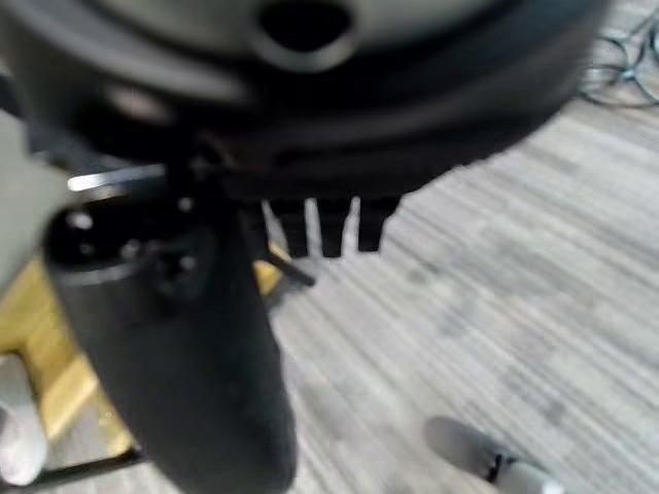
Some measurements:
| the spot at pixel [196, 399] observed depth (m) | 0.072 |
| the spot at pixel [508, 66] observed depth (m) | 0.049 |
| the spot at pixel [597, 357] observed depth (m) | 0.451 |
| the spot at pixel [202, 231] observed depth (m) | 0.063 |
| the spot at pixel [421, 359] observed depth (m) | 0.548 |
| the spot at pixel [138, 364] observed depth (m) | 0.062 |
